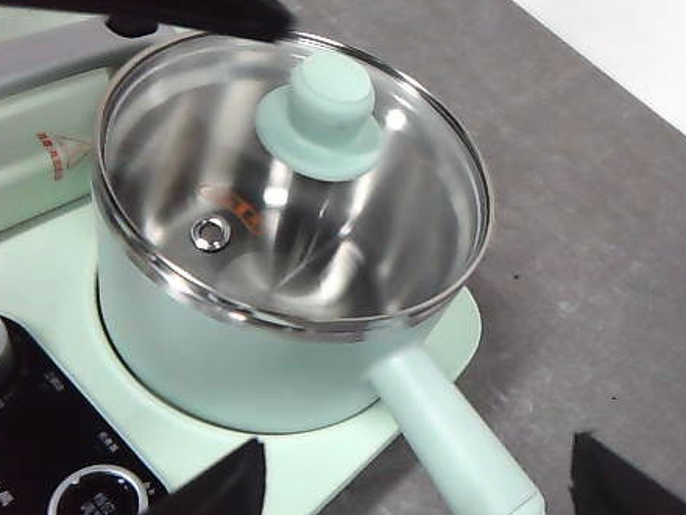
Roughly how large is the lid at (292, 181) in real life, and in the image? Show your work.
Physical span ~ 15.3 cm
Opposite edges: (98, 150), (488, 213)
Span in pixels = sqrt((488 - 98)**2 + (213 - 150)**2) = 395 px
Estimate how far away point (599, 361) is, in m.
0.472
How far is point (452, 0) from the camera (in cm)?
68.4
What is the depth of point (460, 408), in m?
0.269
